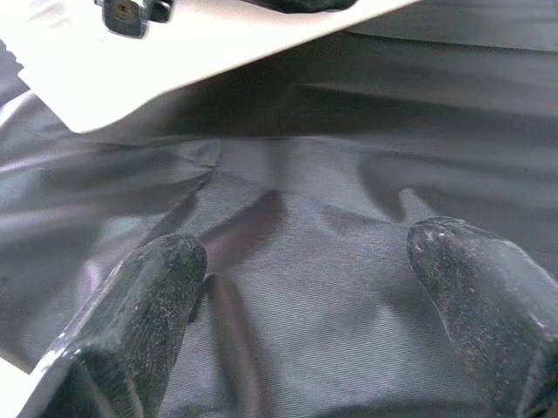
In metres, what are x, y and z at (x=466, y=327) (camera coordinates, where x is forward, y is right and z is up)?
(0.075, 0.039, -0.026)

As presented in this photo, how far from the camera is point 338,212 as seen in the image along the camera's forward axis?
0.431ft

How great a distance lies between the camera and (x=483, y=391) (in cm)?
7.2

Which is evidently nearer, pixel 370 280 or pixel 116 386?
pixel 116 386

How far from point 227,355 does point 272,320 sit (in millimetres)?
17

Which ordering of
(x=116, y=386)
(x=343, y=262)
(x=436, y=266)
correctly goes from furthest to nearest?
(x=343, y=262) > (x=436, y=266) > (x=116, y=386)

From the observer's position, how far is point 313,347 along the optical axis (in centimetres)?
10.6

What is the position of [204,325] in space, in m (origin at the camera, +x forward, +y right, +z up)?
(0.109, -0.023, -0.037)

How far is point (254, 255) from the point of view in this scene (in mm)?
123

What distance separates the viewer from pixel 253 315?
11.2 centimetres

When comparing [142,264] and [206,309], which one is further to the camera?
[206,309]

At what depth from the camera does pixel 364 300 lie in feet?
0.365

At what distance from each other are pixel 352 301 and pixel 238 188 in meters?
0.063

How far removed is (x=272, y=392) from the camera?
0.100m

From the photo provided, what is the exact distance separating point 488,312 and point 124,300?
2.70 inches

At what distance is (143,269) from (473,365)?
0.231ft

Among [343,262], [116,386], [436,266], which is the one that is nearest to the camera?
[116,386]

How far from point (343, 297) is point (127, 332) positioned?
7.0cm

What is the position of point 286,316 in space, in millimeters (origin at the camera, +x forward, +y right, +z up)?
(111, 2, -35)

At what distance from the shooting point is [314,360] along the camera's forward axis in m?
0.104

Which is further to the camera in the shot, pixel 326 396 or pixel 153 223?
pixel 153 223

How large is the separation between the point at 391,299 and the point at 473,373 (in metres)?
0.038

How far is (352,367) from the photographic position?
4.02 inches
